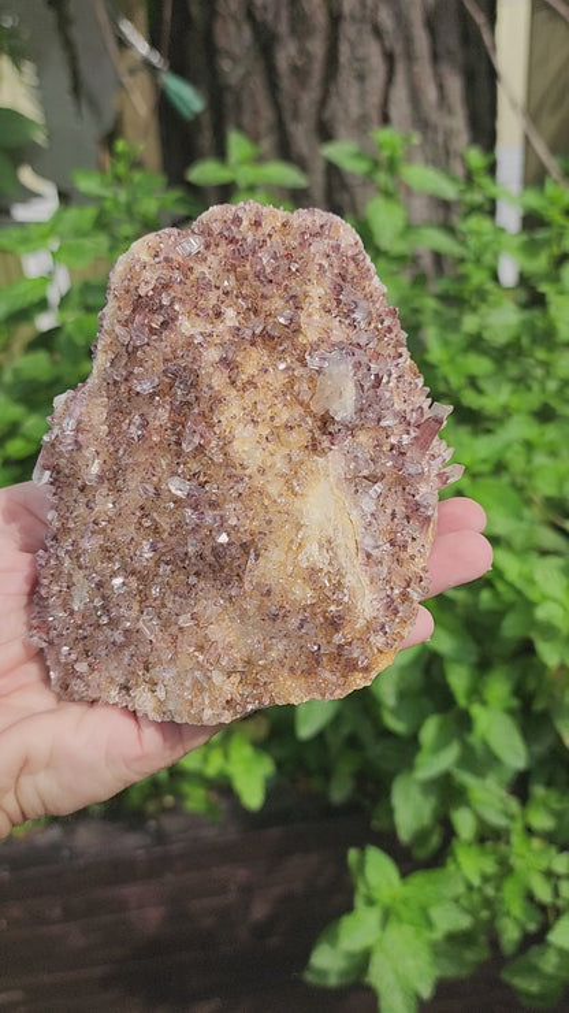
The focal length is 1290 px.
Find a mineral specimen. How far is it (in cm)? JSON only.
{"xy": [238, 477], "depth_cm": 36.8}
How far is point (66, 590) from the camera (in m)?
0.392
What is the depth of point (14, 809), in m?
0.390
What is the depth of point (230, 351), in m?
0.371
